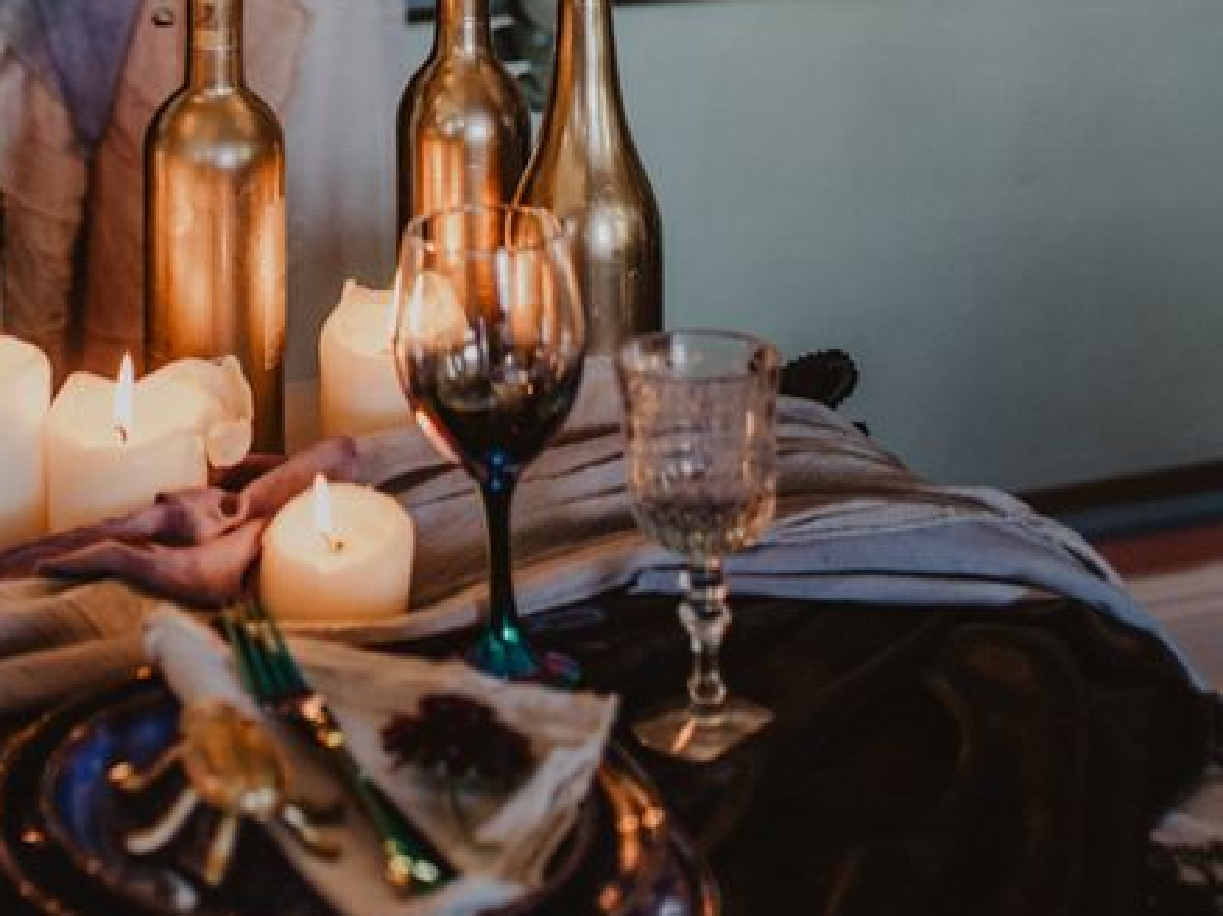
Please determine whether the surface at <506, 168> is closer to the camera than the surface at <470, 330>.
No.
Guess how far the wine glass located at <492, 370> is from the lens. No need to be exact.
I'd say 2.1 m.
i need the depth for the surface at <149, 434>
No need to be exact.
It's 2.2 m away.
Depth to the surface at <947, 699>, please. No need to be exact.
It's roughly 2.1 m from the lens.
Checking: how far is the surface at <947, 699> from the wine glass located at <492, 370>? No need to be exact.
0.3 m or so.
